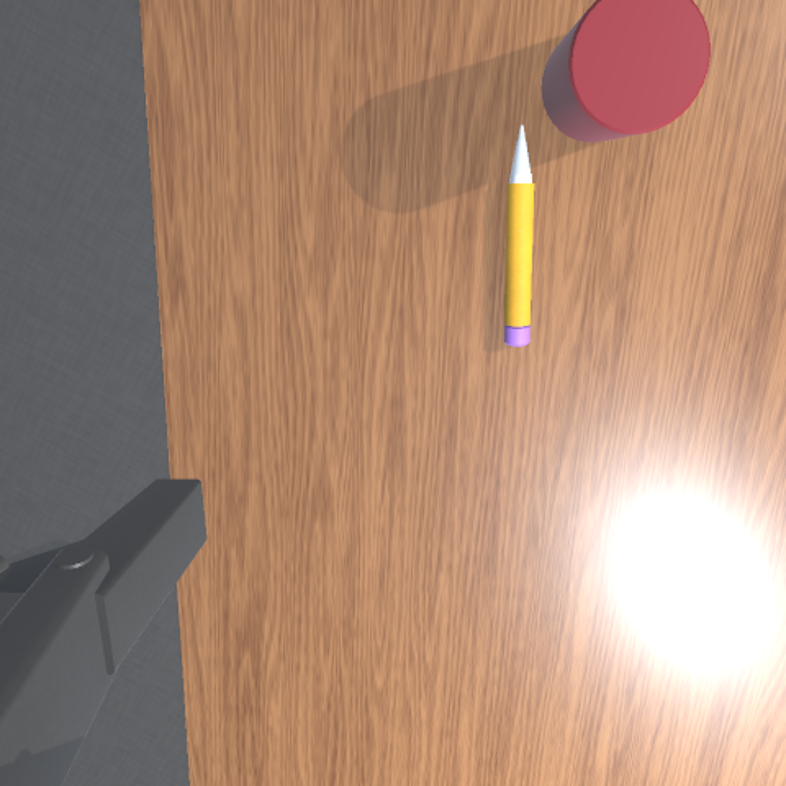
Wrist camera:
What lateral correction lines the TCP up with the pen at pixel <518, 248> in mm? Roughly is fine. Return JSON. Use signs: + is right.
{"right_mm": 18}
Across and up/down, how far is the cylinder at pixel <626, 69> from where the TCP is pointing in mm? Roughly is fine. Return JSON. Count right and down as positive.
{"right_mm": 42, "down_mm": -90}
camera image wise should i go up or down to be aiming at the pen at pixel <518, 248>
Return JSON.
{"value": "up"}
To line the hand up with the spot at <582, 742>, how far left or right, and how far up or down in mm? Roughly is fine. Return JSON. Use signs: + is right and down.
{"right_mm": 63, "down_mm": 224}
